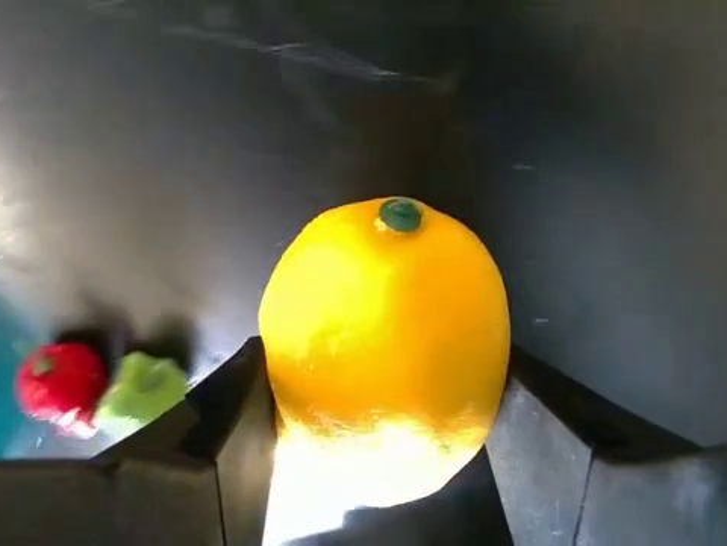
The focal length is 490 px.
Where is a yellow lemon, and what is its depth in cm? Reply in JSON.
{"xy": [383, 326], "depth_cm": 7.7}
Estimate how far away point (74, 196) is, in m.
0.136
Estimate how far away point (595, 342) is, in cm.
13.5
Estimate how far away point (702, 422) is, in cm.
14.6
